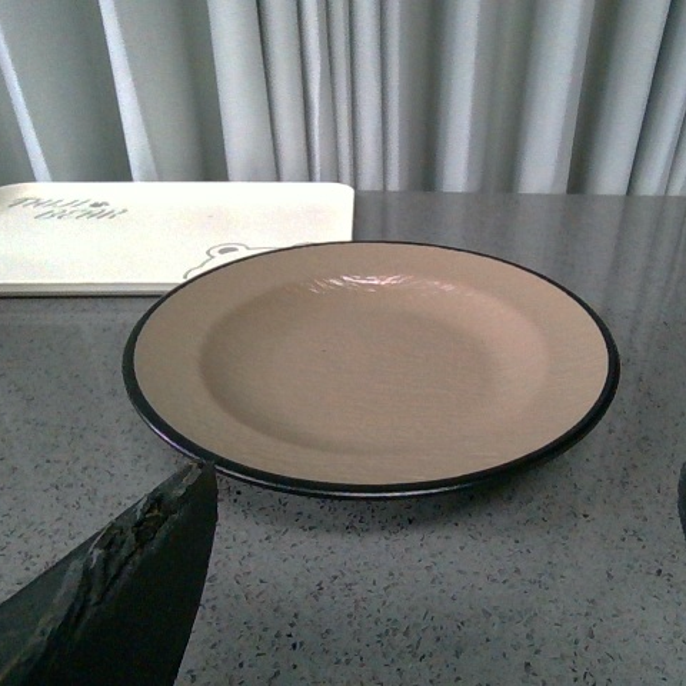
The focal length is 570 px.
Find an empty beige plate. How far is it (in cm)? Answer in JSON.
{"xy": [373, 358], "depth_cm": 31.4}
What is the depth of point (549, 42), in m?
0.603
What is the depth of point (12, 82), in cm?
60.8
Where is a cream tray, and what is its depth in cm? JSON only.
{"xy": [133, 236], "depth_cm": 51.7}
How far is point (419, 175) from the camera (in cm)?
67.8
